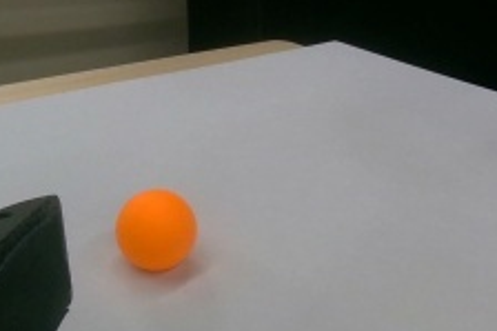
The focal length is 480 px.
Width-wise, the orange ping-pong ball at (156, 225) comes in at 1.5 inches.
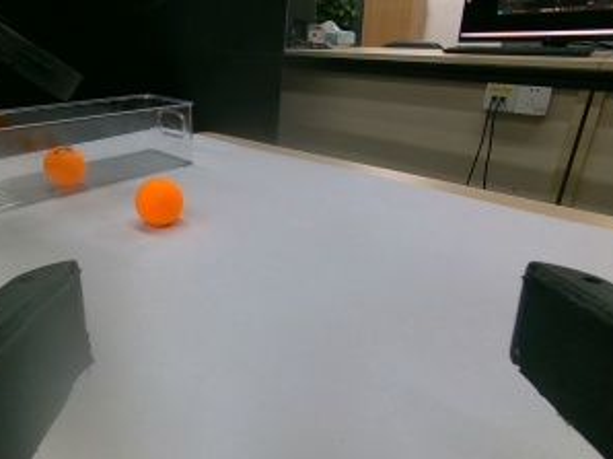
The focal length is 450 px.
Width-wise, the orange ball at (159, 194) comes in at 1.5 inches.
